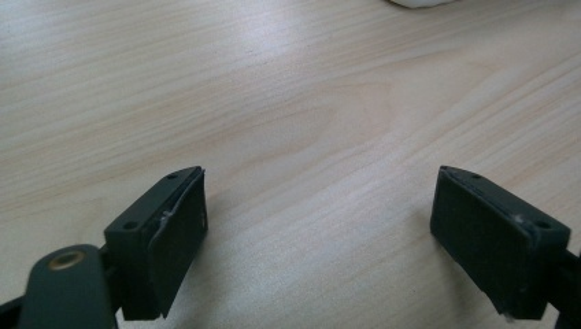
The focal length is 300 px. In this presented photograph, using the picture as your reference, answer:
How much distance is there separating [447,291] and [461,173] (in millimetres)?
40

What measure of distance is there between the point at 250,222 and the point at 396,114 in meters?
0.077

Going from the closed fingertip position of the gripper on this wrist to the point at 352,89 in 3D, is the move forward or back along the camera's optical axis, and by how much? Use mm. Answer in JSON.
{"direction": "forward", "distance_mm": 20}

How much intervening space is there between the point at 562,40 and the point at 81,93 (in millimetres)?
235

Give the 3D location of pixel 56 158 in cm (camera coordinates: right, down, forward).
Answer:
(-9.3, -0.3, 11.8)

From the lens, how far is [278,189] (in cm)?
11.1

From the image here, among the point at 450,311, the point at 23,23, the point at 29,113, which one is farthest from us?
the point at 23,23

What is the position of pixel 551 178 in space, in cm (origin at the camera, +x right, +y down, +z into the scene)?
(10.0, 0.5, 11.3)

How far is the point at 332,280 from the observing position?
0.096 m

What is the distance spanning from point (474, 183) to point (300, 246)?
0.182 ft

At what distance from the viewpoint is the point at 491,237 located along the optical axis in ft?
0.223

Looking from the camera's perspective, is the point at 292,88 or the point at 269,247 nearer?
the point at 269,247

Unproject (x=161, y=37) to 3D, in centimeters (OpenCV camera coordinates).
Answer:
(-6.6, -6.5, 15.1)

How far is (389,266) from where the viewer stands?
0.321ft

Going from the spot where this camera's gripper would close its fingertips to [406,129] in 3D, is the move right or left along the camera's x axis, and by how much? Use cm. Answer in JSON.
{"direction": "right", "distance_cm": 3.9}

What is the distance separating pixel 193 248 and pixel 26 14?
173mm

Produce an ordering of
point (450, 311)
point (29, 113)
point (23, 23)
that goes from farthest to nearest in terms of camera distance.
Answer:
point (23, 23)
point (29, 113)
point (450, 311)

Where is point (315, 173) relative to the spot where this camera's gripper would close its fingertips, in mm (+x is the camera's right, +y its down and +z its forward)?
(0, -4, 0)

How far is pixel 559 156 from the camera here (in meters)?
0.118

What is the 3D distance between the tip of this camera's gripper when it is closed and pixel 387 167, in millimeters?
28

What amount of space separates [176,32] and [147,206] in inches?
4.66

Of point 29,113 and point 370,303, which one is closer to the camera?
point 370,303

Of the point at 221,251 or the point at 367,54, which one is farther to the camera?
the point at 367,54

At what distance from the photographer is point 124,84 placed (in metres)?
0.136

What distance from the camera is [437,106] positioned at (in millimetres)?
130

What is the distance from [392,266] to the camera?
0.321ft

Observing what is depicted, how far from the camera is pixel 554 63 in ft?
0.467
